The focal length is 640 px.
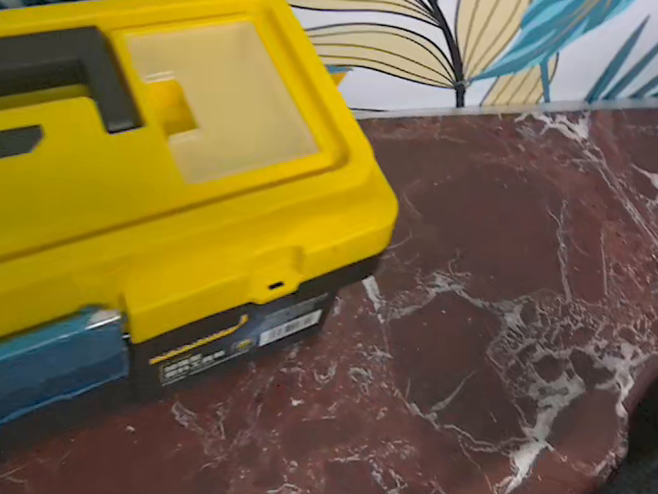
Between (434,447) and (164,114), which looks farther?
(434,447)

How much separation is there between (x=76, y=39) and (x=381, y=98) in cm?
32.5

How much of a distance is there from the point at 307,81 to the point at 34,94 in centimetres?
13.1

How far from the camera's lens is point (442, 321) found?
1.650 feet

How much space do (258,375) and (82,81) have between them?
21.3cm

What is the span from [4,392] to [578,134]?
0.546m

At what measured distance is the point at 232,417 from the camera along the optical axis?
0.442 metres

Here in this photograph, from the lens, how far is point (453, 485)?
44.0cm

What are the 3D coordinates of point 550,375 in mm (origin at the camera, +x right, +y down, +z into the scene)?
(178, 95, 494)

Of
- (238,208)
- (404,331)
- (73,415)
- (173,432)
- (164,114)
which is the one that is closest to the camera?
(238,208)

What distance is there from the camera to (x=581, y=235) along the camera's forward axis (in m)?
0.571

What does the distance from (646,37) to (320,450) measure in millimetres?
524

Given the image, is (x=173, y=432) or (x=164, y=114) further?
(x=173, y=432)

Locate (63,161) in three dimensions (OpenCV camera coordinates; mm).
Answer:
(-112, -36, 303)

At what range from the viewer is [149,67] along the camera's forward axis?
0.339m

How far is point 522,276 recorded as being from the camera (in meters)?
0.537

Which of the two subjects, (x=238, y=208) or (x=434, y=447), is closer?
(x=238, y=208)

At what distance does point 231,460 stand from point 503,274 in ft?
0.836

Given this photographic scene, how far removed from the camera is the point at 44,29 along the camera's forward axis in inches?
13.37

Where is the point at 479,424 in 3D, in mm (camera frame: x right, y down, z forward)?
(113, 120, 464)

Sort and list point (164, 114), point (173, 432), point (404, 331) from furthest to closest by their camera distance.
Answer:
point (404, 331), point (173, 432), point (164, 114)

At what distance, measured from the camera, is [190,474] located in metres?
0.421

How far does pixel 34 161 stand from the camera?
0.301 m
